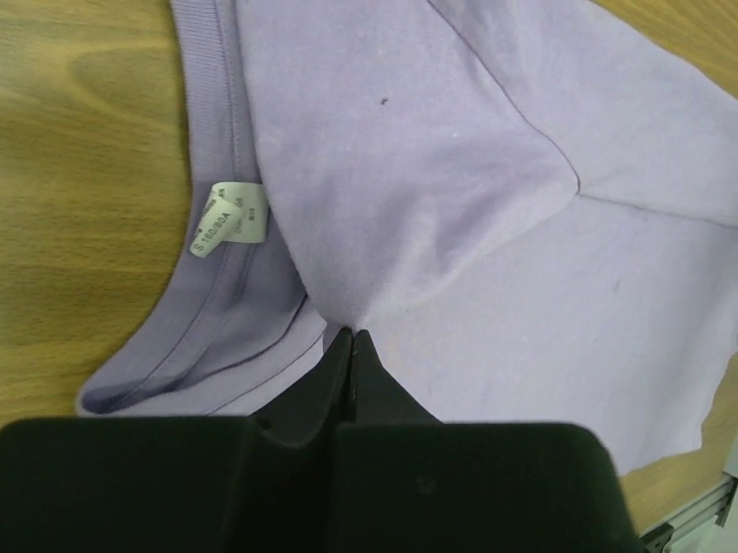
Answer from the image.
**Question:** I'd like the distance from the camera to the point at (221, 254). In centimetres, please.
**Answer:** The camera sees the point at (221, 254) at a depth of 17.9 cm.

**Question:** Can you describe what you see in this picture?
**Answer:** My dark gripper is holding a fold of a light purple garment that lies on a wooden surface.

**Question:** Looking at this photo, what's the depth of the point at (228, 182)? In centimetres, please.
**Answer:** The distance from the camera to the point at (228, 182) is 16.8 cm.

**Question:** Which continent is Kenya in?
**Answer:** Kenya is in Africa.

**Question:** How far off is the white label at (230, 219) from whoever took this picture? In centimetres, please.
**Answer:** The white label at (230, 219) lies at roughly 16.9 cm from the camera.

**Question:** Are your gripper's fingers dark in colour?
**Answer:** Yes, they're dark.

